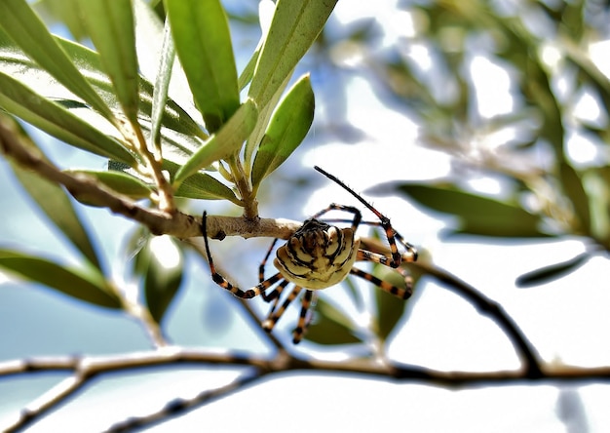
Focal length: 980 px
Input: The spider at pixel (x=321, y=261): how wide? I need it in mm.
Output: about 29 mm
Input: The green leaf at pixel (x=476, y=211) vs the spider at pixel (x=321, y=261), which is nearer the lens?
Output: the spider
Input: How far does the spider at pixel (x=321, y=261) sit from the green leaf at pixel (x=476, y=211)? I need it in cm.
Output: about 5.9 cm
